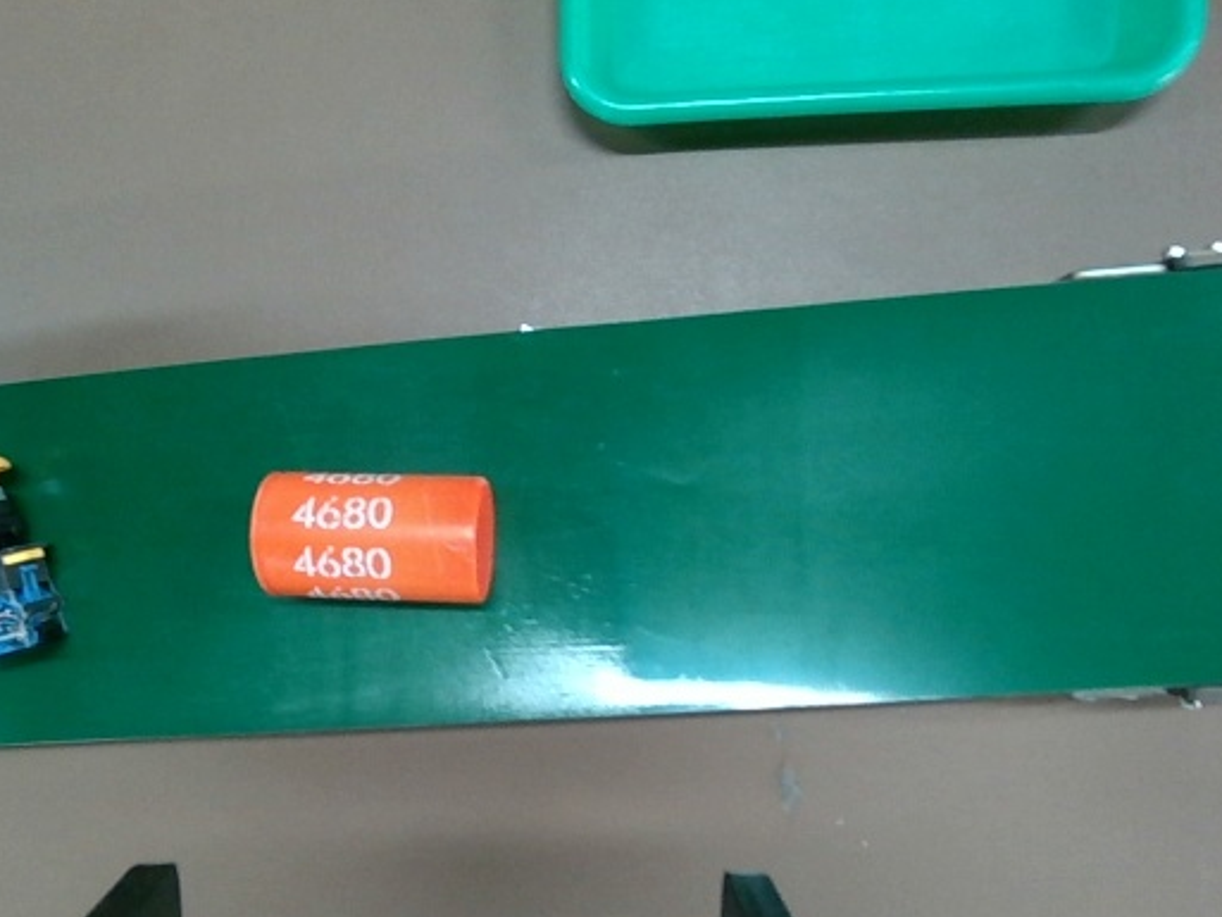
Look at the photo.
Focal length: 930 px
- How wide is the orange cylinder located at <332, 534> where the fingers would close on it? In meters, please.
- 0.045 m
- What depth would a depth sensor at the camera report for the orange cylinder located at <332, 534>? In meters, please.
- 0.327 m
- How long is the orange cylinder located at <332, 534> in reality? In meters, please.
- 0.088 m
